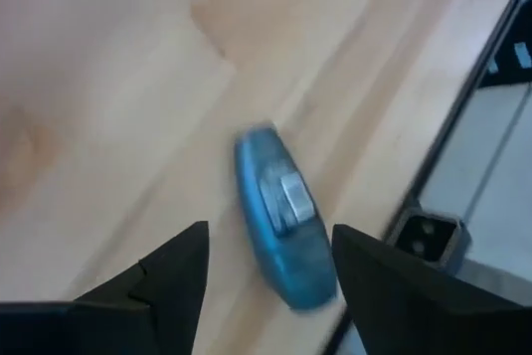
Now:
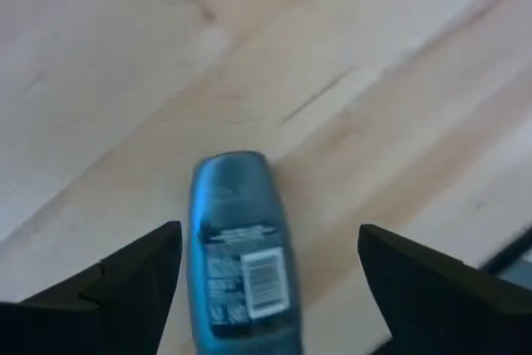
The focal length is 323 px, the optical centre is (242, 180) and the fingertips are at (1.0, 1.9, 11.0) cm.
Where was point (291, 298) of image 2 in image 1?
[314, 206]
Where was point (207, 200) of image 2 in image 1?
[252, 158]
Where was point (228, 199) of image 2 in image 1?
[262, 155]
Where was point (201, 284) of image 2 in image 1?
[260, 206]
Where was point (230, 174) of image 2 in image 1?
[260, 142]
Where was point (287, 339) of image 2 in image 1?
[318, 232]
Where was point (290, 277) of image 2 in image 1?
[308, 194]
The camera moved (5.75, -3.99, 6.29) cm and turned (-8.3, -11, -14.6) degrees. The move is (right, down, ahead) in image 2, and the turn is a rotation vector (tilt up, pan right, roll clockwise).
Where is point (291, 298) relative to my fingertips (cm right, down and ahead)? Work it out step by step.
Same point in image 1: (314, 206)
Lens distortion: small
Without the rotation = (314, 206) rotated by (8.3, 11, 14.6) degrees = (378, 186)
Parallax in y = 186 - 298 = -112 px
Pixels from centre = 186 - 180 = 6 px
Depth = (focal length · move down - pixels from centre · move ahead) / parallax = (323 · (-3.99) - 6 · 6.29) / (-112) = (-1288.77 - 37.74) / (-112) = -1326.51 / (-112) = 11.8 cm
Right of the camera = (x - centre x) · depth / focal length = (291 - 242) · 11.8 / 323 = 1.8 cm
Down from the camera = (y - centre y) · depth / focal length = (298 - 180) · 11.8 / 323 = 4.3 cm
Offset = (right, down, depth) - fingertips = (1.8, 4.3, 11.8) - (1.0, 1.9, 11.0) = (0.8, 2.4, 0.8) cm
Between the fingers? no
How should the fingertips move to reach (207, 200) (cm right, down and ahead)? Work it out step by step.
Same point in image 1: (252, 158)
Lens distortion: small
Without the rotation = (252, 158) rotated by (8.3, 11, 14.6) degrees = (327, 121)
Parallax in x = 327 - 207 = 120 px
Pixels from centre = 327 - 242 = 85 px
Depth = (focal length · move right - pixels from centre · move ahead) / parallax = (323 · 5.75 - 85 · 6.29) / 120 = (1857.25 - 534.65) / 120 = 1322.6 / 120 = 11.0 cm
Right of the camera = (x - centre x) · depth / focal length = (207 - 242) · 11.0 / 323 = -1.2 cm
Down from the camera = (y - centre y) · depth / focal length = (200 - 180) · 11.0 / 323 = 0.7 cm
Offset = (right, down, depth) - fingertips = (-1.2, 0.7, 11.0) - (1.0, 1.9, 11.0) = (-2.2, -1.2, 0.0) cm
Between the fingers? maybe
